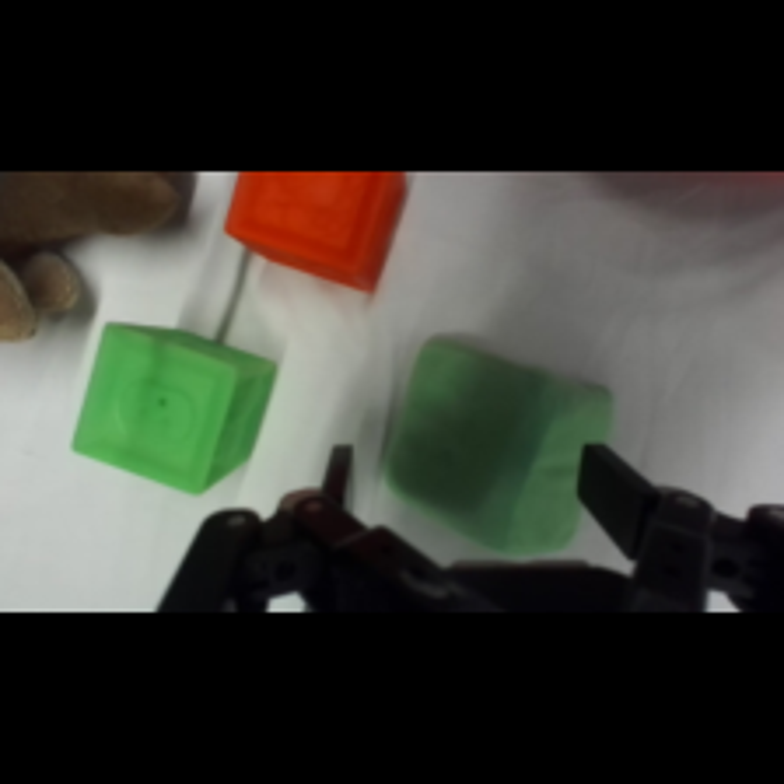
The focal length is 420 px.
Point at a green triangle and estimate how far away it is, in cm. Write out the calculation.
Pixel: (498, 446)
Endpoints: (464, 533), (523, 364)
Size in the image = √((523 - 464)² + (533 - 364)²) = 179 px
Physical size ≈ 7.6 cm
Depth = focal length × physical size / size in the image = 420 × 7.6 / 179 = 17.8 cm
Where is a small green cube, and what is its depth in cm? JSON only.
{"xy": [173, 404], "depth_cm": 17.2}
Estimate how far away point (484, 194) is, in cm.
20.5
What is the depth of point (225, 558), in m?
0.089
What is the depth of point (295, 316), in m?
0.215
